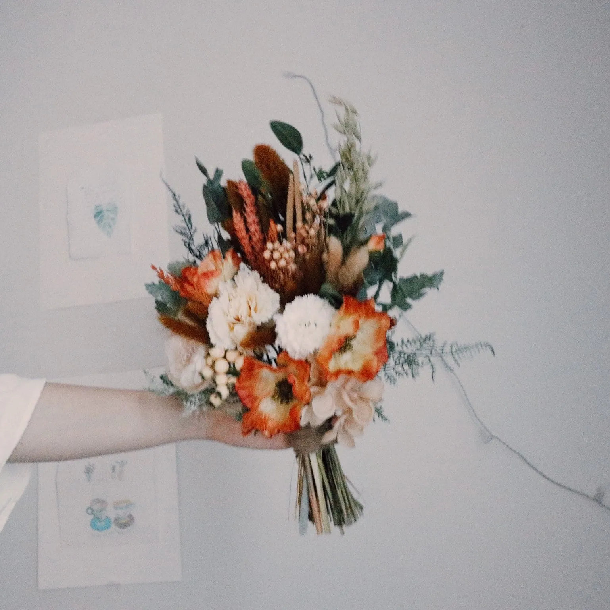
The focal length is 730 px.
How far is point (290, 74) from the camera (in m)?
1.023
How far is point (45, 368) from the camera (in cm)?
105.3
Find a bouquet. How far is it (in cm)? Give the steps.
Position in the image: (296, 305)
Opposite edges: (286, 125), (305, 528)
Size in pixels = sqrt((305 - 286)^2 + (528 - 125)^2) = 403 px
Real size ≈ 38.6 cm
Distance from the camera = focal length * real size / size in pixels = 730 * 38.6 / 403 = 69.9 cm
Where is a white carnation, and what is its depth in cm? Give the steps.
Position in the image: (240, 308)
Opposite edges: (212, 342), (262, 281)
Size in pixels = sqrt((262 - 212)^2 + (342 - 281)^2) = 79 px
Real size ≈ 7.5 cm
Distance from the camera = focal length * real size / size in pixels = 730 * 7.5 / 79 = 69.3 cm
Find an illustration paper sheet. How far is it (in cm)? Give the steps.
Position in the image: (110, 518)
Opposite edges: (38, 574), (174, 466)
Size in pixels = sqrt((174 - 38)^2 + (574 - 466)^2) = 174 px
Real size ≈ 24.0 cm
Distance from the camera = focal length * real size / size in pixels = 730 * 24.0 / 174 = 100.7 cm
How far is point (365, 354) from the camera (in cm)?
67.3
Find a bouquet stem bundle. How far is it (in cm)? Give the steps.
Position in the image: (324, 493)
Opposite edges: (315, 452), (330, 532)
Size in pixels = sqrt((330 - 315)^2 + (532 - 452)^2) = 81 px
Real size ≈ 8.6 cm
Distance from the camera = focal length * real size / size in pixels = 730 * 8.6 / 81 = 77.5 cm
